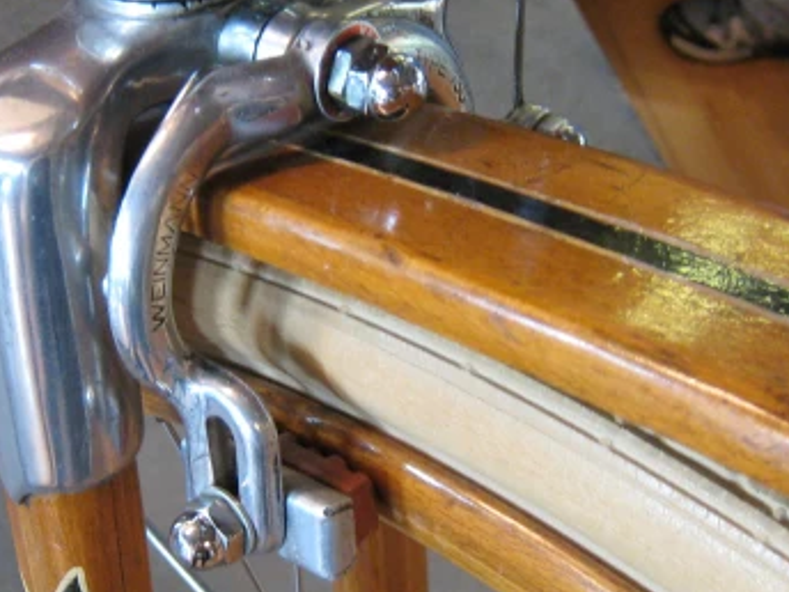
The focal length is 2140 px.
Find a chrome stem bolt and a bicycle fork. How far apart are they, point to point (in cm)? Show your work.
Chrome stem bolt: pixel (375, 79), depth: about 40.9 cm
Bicycle fork: pixel (108, 292), depth: about 40.1 cm
Offset across the image: about 6.5 cm
Depth offset = 40.9 - 40.1 = 0.8 cm
Total distance = sqrt(offset across the image^2 + depth offset^2) = sqrt(6.5^2 + 0.8^2) = 6.5 cm
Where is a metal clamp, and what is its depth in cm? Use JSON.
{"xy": [154, 246], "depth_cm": 39.6}
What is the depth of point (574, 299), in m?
0.366
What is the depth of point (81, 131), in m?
0.409
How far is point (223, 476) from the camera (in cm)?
41.6
